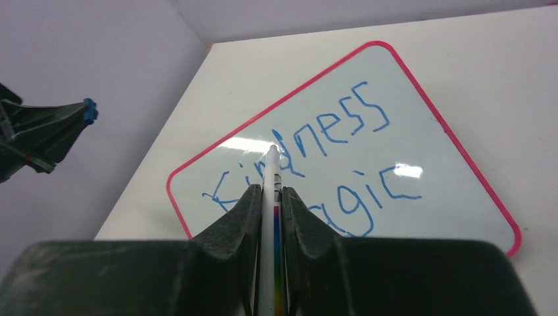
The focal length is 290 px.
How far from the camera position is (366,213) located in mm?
331

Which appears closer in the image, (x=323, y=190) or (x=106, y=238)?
(x=323, y=190)

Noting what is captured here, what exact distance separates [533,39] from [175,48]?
0.829 m

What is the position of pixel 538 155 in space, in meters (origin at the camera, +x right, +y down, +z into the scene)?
(0.322, -0.002, 0.347)

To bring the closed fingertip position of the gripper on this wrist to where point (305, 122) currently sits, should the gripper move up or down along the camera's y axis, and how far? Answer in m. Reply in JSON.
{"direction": "up", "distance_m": 0.061}

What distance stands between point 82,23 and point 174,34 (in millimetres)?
245

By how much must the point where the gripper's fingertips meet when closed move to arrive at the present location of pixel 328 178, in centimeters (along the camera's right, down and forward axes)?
(6.5, 0.7, 19.5)

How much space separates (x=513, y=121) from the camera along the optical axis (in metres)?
0.380

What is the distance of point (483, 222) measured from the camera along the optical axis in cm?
29.8

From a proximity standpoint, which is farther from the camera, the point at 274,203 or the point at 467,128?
the point at 467,128

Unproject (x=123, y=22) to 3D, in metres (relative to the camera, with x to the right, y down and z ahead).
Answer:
(-0.396, -0.350, 0.729)

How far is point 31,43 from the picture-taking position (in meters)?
0.594

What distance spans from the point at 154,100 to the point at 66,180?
30.4 cm

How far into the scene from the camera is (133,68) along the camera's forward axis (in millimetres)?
768

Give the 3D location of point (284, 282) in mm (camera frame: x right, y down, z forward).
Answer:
(3, 43, 98)

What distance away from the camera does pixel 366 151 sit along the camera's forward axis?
0.334 m

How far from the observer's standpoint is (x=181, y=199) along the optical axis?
39.8cm

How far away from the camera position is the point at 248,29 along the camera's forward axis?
2.607ft

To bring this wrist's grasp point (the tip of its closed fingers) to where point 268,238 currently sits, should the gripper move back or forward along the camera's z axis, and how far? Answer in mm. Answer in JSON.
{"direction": "back", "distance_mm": 39}

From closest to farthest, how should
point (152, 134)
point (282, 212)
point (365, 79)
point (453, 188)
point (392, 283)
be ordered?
point (392, 283), point (282, 212), point (453, 188), point (365, 79), point (152, 134)

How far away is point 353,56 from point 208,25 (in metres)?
0.646

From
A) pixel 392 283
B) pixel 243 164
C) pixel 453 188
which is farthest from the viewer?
pixel 243 164

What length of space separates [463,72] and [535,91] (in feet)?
0.322

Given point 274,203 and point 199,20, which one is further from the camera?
point 199,20

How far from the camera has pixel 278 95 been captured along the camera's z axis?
2.081 ft

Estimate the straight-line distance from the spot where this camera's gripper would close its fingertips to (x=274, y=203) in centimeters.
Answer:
2.3

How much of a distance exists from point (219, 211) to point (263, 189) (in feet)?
0.845
